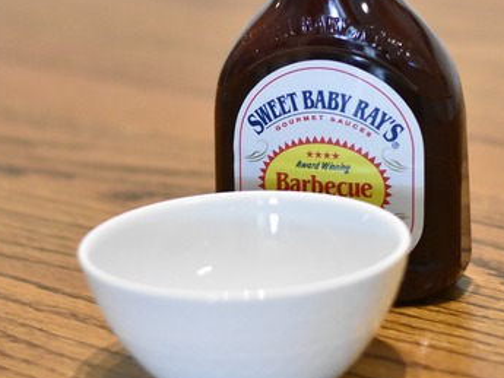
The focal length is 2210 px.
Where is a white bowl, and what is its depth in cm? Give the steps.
Location: (247, 288)
Opposite edges: (95, 297), (399, 282)
Size in the image = √((399 - 95)² + (297 - 282)²) = 304 px
Real size ≈ 11.1 cm
Depth = focal length × real size / size in the image = 2210 × 11.1 / 304 = 80.7 cm
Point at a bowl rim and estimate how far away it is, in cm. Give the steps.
Location: (244, 292)
Opposite edges: (78, 257), (411, 240)
Size in the image = √((411 - 78)² + (257 - 240)²) = 333 px
Real size ≈ 12.0 cm
Depth = focal length × real size / size in the image = 2210 × 12.0 / 333 = 79.6 cm
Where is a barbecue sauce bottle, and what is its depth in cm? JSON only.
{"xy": [346, 56], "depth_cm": 86.1}
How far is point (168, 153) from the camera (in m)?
1.115
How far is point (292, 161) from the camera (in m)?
0.879
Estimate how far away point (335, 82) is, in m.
0.864
